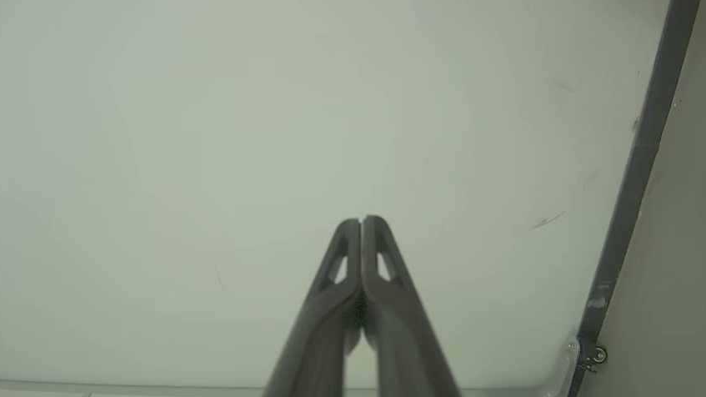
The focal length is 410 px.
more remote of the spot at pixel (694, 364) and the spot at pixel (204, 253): the spot at pixel (204, 253)
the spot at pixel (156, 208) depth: 79.5 cm
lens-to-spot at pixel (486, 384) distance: 101.3 cm
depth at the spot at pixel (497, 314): 91.6 cm
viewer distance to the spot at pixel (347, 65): 68.4 cm
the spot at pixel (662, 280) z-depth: 73.1 cm
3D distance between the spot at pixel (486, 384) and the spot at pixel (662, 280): 47.4 cm
